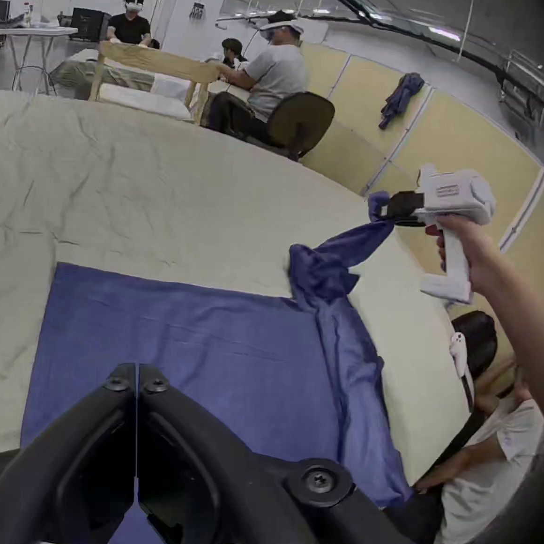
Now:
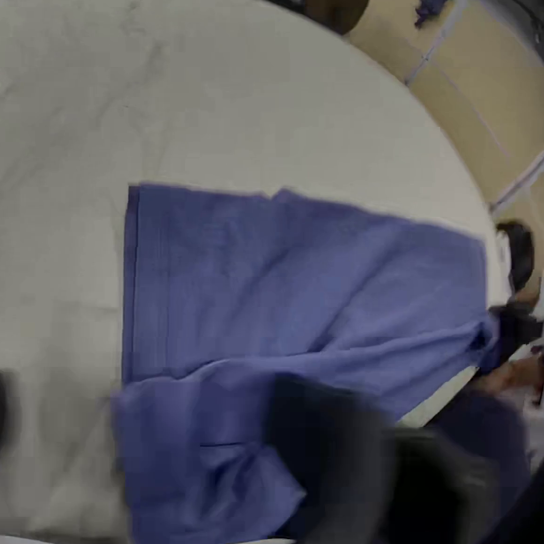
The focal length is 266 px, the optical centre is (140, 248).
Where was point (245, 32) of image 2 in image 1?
[160, 229]
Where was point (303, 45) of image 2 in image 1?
[226, 223]
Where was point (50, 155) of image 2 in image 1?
out of view
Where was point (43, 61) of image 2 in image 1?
out of view
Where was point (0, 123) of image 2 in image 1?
out of view
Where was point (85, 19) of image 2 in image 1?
[14, 227]
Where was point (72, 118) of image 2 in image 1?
out of view
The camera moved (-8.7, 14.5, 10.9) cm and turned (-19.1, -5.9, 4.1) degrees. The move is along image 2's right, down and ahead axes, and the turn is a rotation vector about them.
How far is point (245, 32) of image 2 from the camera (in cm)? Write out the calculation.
In image 1: (160, 229)
Lens distortion: too large to triangulate
Estimated depth ~ 28.9 cm
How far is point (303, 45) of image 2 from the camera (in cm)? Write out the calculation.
In image 1: (226, 223)
Lens distortion: too large to triangulate
Estimated depth ~ 32.7 cm
